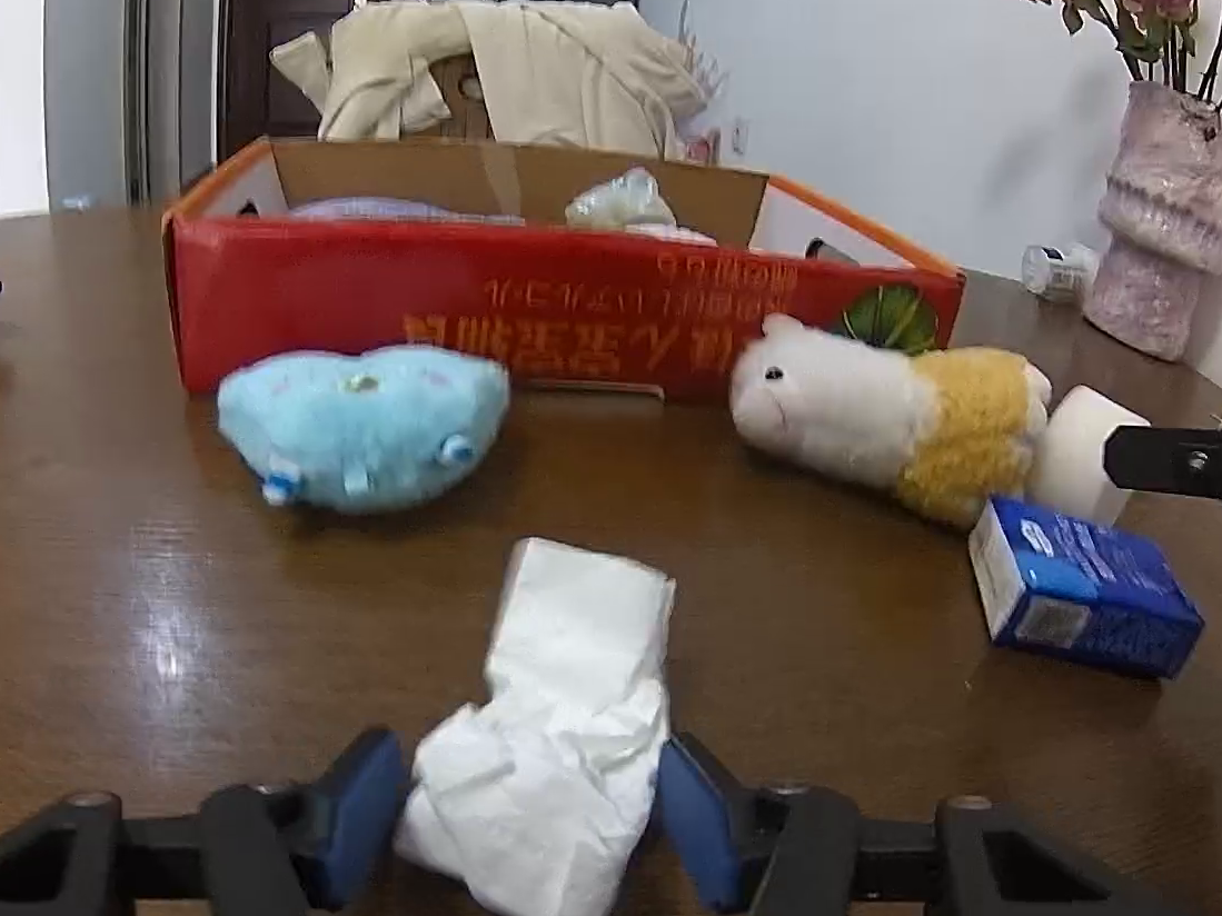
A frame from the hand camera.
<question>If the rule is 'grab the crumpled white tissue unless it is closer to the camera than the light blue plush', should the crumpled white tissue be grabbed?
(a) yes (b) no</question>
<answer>b</answer>
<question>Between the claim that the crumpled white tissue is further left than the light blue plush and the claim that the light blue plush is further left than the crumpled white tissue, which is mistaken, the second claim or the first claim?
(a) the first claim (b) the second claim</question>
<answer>a</answer>
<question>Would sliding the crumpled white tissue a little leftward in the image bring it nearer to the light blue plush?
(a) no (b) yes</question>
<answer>b</answer>
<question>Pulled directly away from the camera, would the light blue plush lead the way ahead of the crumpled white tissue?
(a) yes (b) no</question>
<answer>a</answer>
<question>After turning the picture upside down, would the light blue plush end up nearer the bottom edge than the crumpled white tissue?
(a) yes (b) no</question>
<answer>a</answer>
